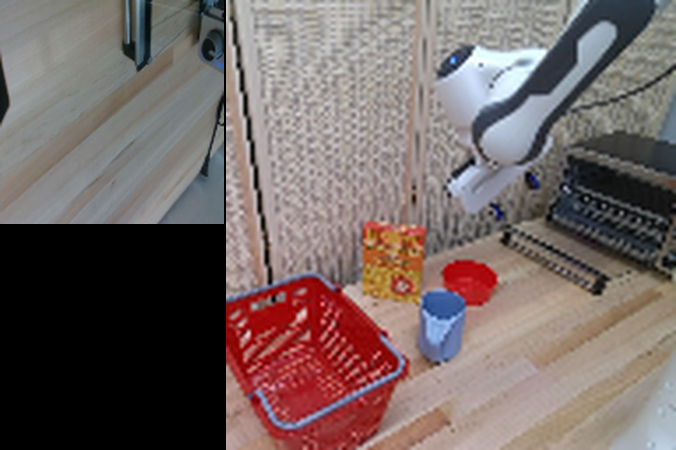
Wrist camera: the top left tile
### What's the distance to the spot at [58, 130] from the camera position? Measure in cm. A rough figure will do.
about 31cm

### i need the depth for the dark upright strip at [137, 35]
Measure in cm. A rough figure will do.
about 30cm

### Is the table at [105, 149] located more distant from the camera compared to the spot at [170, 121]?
no

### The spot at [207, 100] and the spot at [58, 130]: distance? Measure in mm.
about 437mm

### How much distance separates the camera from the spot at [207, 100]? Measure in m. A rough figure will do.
about 0.59m

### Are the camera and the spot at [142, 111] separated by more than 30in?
no

